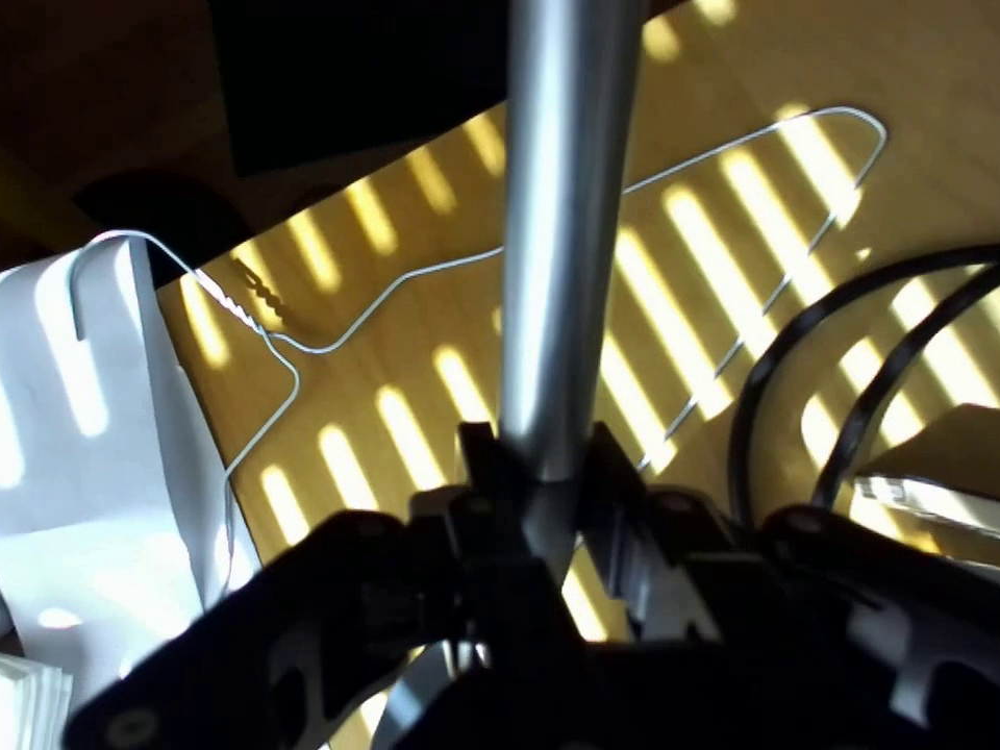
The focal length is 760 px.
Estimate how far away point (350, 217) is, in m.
0.32
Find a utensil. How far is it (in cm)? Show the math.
Pixel: (568, 208)
Opposite edges: (505, 237), (614, 242)
Apparent span = √((614 - 505)² + (242 - 237)²) = 109 px
Real span ≈ 1.7 cm
Depth = focal length × real span / apparent span = 760 × 1.7 / 109 = 11.9 cm
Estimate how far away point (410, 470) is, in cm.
30.4
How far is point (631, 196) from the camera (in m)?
0.31
